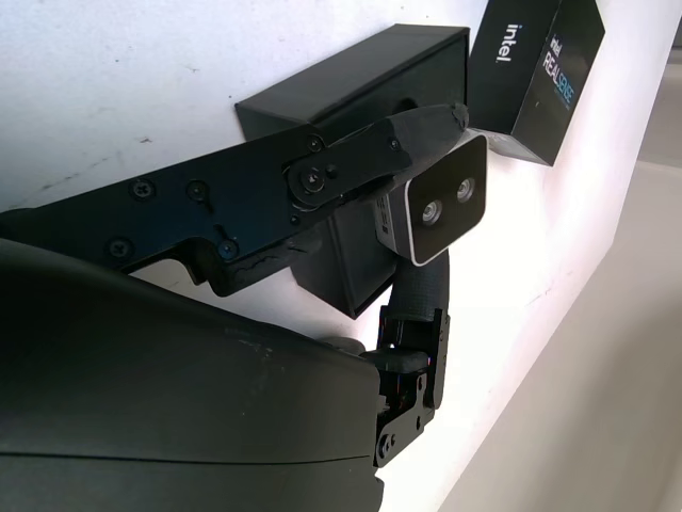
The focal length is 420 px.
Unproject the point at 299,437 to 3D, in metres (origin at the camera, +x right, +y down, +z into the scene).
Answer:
(-0.009, 0.033, 0.077)

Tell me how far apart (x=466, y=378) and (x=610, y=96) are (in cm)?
37.3

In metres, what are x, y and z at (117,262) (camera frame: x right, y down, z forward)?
(-0.038, 0.001, 0.069)

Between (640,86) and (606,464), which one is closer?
(640,86)

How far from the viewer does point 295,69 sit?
6.20 inches

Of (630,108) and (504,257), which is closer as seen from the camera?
(504,257)

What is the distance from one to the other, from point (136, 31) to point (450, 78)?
0.110 metres

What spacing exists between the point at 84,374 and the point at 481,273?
34.8cm

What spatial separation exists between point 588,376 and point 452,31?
1.059 m

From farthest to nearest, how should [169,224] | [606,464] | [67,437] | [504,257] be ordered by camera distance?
[606,464] → [504,257] → [169,224] → [67,437]

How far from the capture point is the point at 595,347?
102.1cm

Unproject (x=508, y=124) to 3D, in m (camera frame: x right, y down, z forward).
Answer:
(0.087, -0.073, 0.229)

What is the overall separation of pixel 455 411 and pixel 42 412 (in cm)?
45.8

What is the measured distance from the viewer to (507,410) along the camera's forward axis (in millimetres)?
661

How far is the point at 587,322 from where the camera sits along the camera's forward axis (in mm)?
1036

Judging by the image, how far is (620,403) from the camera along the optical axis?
3.200 ft

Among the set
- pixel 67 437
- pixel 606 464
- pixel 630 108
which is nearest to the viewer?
pixel 67 437

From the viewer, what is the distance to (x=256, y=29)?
141mm

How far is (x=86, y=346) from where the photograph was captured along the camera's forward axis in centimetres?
5.0

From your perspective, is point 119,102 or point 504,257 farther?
point 504,257

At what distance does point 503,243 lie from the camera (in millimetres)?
382

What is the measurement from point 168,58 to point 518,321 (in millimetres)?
494

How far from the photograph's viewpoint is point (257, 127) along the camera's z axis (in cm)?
14.1
